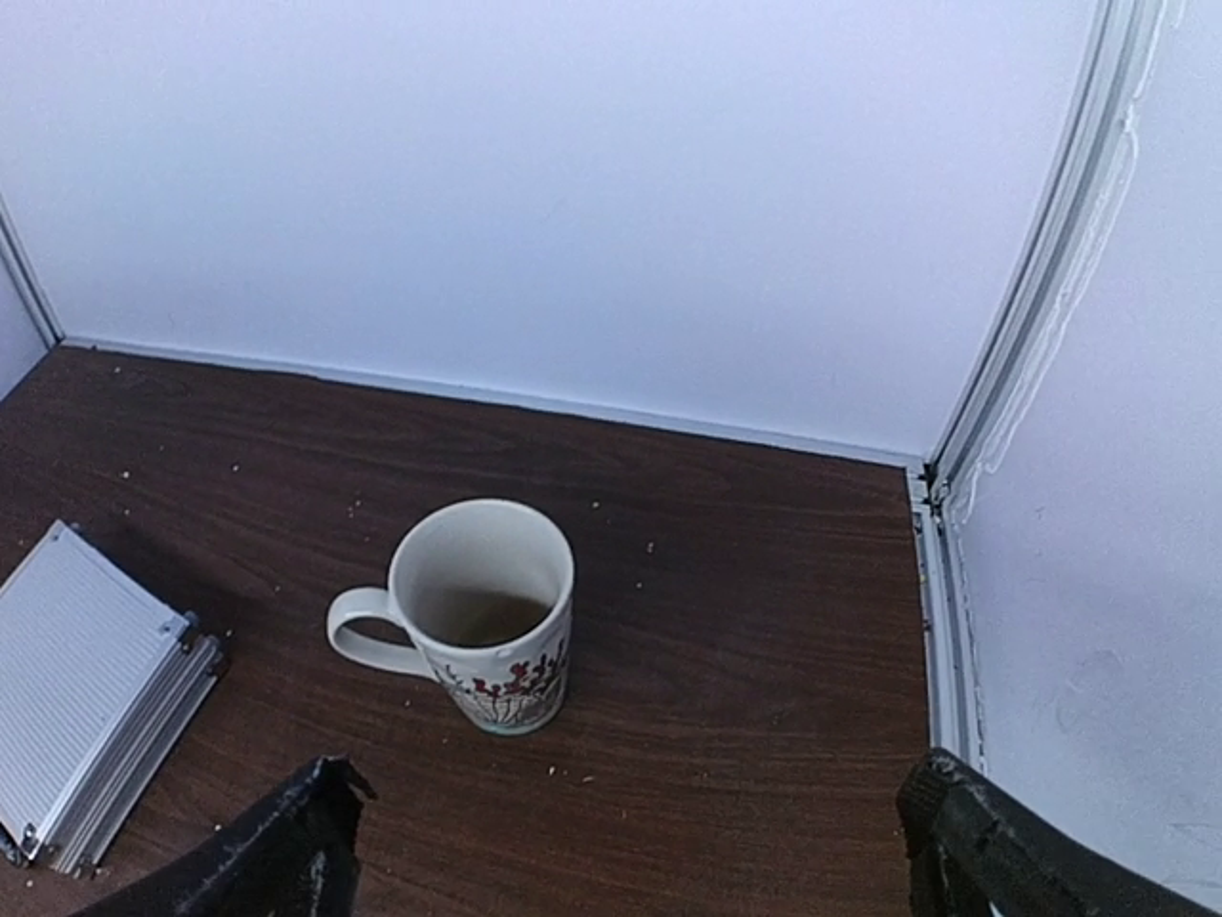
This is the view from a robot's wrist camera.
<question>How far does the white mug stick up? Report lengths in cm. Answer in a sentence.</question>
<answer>Its top is 13.8 cm up.</answer>
